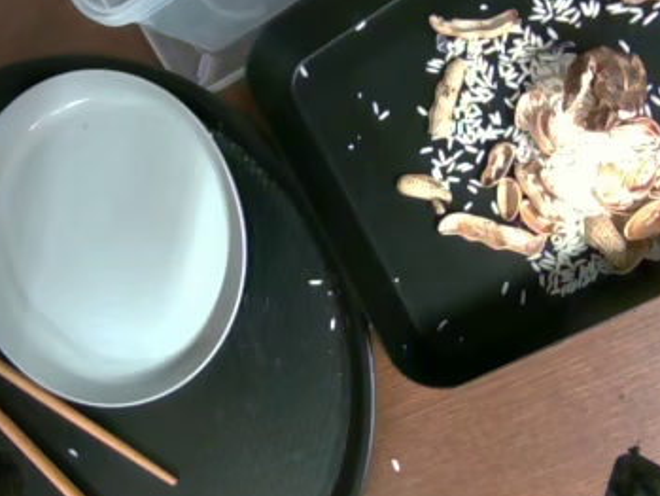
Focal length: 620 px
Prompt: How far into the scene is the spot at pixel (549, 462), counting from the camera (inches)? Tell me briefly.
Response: Roughly 12.0 in from the viewpoint.

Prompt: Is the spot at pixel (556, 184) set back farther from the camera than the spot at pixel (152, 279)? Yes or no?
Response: no

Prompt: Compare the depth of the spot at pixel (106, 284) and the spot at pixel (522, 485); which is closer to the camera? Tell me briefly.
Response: The spot at pixel (522, 485) sits closer.

